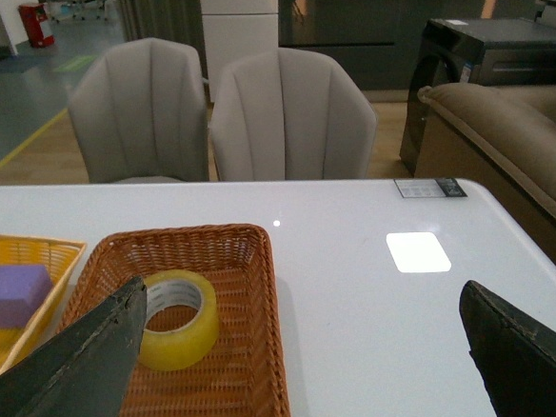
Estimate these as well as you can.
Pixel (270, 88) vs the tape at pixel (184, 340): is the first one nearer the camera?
No.
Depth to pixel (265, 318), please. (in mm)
About 443 millimetres.
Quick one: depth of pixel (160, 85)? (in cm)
About 121.6 centimetres.
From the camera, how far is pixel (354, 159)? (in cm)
About 111.4 centimetres.
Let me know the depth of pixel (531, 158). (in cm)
About 108.8 centimetres.
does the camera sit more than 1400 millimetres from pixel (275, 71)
No.
